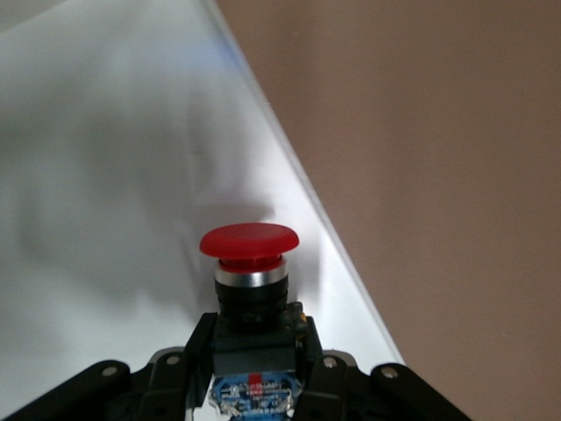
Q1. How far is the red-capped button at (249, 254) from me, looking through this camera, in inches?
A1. Approx. 5.1 inches.

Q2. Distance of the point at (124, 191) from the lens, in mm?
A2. Approx. 163 millimeters.

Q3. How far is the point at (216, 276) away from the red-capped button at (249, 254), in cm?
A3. Approx. 1.8 centimeters.

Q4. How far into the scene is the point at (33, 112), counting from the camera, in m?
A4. Approx. 0.153 meters.

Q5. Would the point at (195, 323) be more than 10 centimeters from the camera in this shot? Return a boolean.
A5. True

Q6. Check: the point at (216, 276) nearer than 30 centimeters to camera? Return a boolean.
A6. True

